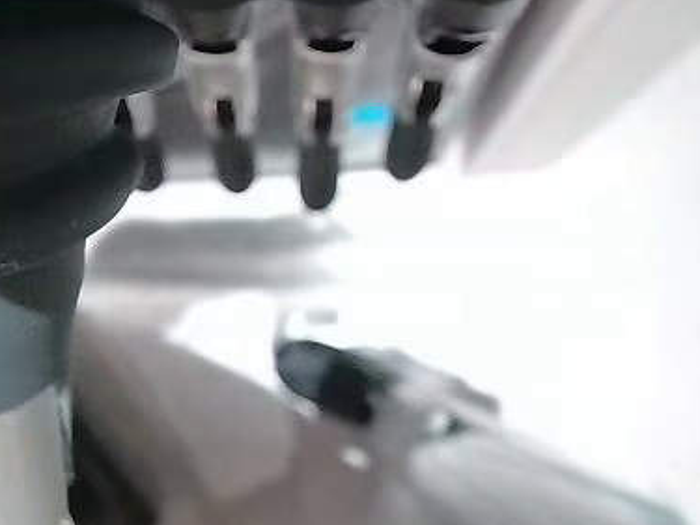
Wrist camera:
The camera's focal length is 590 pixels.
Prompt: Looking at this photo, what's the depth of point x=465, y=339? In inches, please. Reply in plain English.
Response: Point x=465, y=339 sits 24 inches from the camera.

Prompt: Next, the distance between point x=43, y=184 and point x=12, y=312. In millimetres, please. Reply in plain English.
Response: Taking depth into account, point x=43, y=184 and point x=12, y=312 are 18 millimetres apart.

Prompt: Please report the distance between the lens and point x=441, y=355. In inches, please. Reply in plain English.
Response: Along the camera's viewing axis, point x=441, y=355 is 24 inches out.

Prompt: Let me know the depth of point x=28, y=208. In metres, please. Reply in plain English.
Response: Point x=28, y=208 is at a depth of 0.06 metres.

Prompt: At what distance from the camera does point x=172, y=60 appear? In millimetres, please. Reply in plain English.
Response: The distance between the lens and point x=172, y=60 is 69 millimetres.

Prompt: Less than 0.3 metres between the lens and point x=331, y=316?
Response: Nope

